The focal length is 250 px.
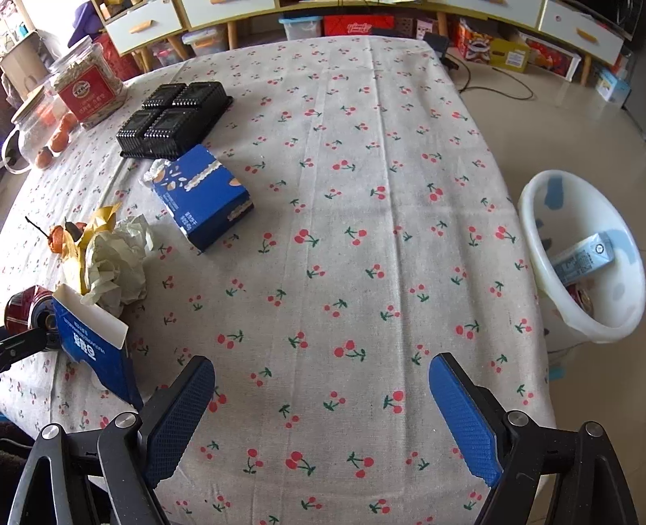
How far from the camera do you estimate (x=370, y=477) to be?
0.14m

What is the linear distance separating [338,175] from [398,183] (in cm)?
4.9

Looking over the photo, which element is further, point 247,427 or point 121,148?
point 121,148

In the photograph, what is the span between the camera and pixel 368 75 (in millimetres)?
295

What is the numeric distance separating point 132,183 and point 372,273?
0.27 meters

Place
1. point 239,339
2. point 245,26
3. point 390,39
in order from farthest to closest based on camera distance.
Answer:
point 245,26 > point 390,39 > point 239,339

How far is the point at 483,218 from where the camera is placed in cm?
21.1

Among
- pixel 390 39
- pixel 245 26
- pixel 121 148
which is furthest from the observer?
pixel 245 26

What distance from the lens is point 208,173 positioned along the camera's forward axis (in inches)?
8.72

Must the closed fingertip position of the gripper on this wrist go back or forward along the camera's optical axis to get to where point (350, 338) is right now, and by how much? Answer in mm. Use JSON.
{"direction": "forward", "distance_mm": 51}

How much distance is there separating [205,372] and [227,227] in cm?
14.5

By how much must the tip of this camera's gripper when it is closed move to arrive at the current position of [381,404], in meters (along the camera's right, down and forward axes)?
(0.033, 0.042, 0.032)

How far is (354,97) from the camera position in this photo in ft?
0.91

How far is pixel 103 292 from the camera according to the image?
0.16 meters

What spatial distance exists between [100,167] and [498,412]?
0.44 m

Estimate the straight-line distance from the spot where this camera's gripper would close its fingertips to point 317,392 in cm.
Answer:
5.4

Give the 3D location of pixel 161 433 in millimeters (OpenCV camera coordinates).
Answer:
(-45, 45, 64)

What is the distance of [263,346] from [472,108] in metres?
0.91

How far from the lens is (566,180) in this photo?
0.779ft

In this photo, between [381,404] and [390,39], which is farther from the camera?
[390,39]

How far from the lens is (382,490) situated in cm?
13.7

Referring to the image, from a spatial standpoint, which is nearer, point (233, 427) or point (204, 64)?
point (233, 427)

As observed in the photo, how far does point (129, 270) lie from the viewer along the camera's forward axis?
0.19 metres

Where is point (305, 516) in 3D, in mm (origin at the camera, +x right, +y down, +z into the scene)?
(-11, 148, 134)

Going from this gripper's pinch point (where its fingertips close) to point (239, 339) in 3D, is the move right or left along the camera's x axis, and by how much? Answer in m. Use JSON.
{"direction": "left", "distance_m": 0.057}

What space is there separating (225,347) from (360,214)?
0.14 meters

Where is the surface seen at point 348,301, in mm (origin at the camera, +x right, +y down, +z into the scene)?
(16, 19, 191)
